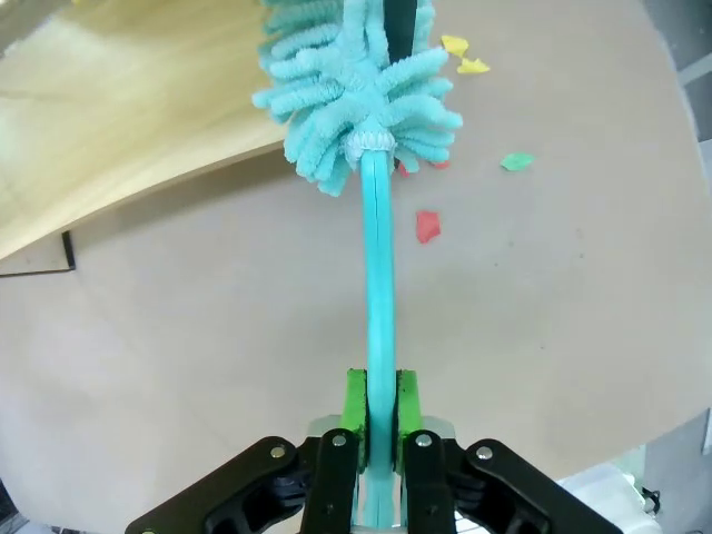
(1) What is the true 3D distance from the surface at column 197, row 286 to the surface at column 363, row 382? Give it in inches.
Solution: Straight-line distance, the surface at column 197, row 286 to the surface at column 363, row 382: 12.6 in.
(2) How far is the surface at column 621, row 322 away from the surface at column 607, row 82? Give it in inches.
Solution: A straight line from the surface at column 621, row 322 to the surface at column 607, row 82 would be 10.7 in long.
(3) What's the camera depth reading for the surface at column 363, row 382? Give it in inches.
Solution: Measured from the camera, the surface at column 363, row 382 is 5.2 in away.
(4) From the camera, how far is the surface at column 197, row 286? Give it in inches.
Solution: The depth of the surface at column 197, row 286 is 15.9 in.
(5) What's the distance between the surface at column 174, row 127 and the surface at column 556, row 177? Give it in inches.
Solution: A string stretched from the surface at column 174, row 127 to the surface at column 556, row 177 would measure 14.0 in.
(6) In this picture, how far from the camera is the surface at column 79, row 88? Give it in inches.
Solution: Along the camera's viewing axis, the surface at column 79, row 88 is 9.1 in out.
(7) Give the depth of the surface at column 607, row 82 relative to the camera. Give it in inches.
Solution: The surface at column 607, row 82 sits 14.0 in from the camera.
